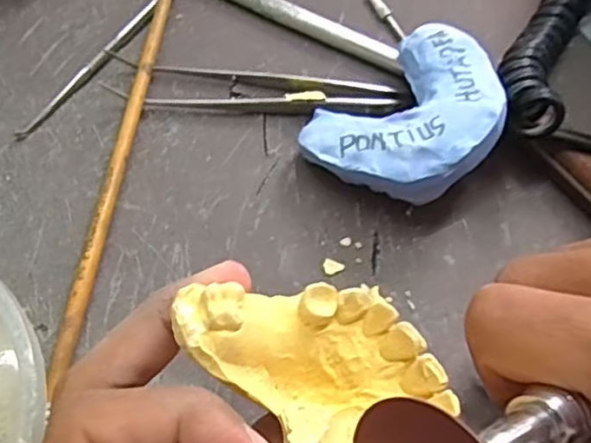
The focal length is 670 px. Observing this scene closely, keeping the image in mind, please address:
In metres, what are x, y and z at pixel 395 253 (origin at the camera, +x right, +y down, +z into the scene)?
(0.034, 0.012, 0.248)

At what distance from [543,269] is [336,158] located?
88 mm

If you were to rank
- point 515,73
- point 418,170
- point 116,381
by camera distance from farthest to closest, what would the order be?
point 515,73 > point 418,170 > point 116,381

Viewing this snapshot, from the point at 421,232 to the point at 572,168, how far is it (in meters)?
0.06

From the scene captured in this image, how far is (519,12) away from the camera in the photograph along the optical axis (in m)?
0.30

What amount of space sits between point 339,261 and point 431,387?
0.09 meters

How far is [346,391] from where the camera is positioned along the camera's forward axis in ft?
0.53

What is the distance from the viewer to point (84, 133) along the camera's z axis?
0.816ft

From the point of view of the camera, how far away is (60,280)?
0.731 ft

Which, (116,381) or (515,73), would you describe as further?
(515,73)

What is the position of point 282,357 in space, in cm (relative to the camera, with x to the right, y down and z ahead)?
(-0.3, 3.2, 15.7)

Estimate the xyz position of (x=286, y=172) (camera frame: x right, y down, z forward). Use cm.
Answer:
(-0.4, -1.8, 25.5)

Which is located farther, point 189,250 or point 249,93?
point 249,93

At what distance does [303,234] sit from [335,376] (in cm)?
9.0

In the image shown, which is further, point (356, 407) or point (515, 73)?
point (515, 73)

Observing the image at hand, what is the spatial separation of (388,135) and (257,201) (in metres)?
0.05

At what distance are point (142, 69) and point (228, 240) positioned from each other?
0.244ft

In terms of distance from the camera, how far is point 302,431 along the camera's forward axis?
142 millimetres

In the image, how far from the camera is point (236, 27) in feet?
0.92

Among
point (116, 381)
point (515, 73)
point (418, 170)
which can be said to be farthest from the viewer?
point (515, 73)

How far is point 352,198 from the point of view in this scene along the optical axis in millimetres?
255

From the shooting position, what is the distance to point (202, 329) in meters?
0.15

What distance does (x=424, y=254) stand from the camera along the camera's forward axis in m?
0.25
